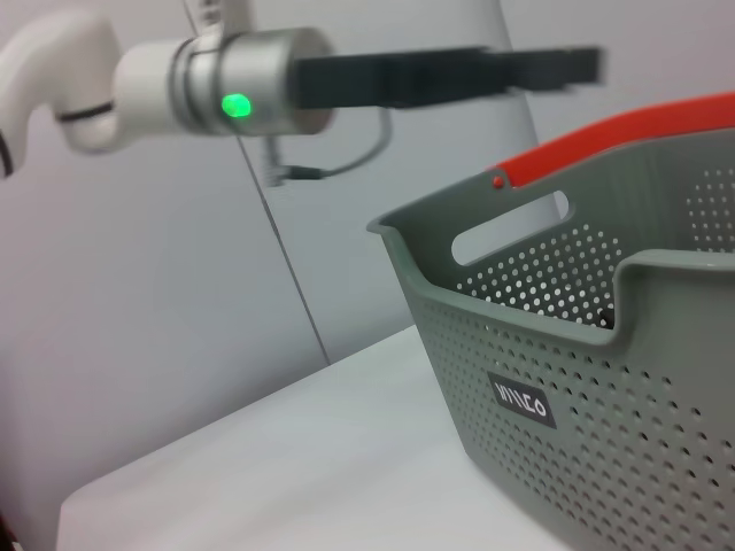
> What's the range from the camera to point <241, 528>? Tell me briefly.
Approximately 55.9 cm.
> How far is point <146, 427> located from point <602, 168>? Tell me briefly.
~57.6 cm
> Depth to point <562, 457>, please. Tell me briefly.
Estimated at 35.9 cm.
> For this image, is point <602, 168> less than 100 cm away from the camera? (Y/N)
Y
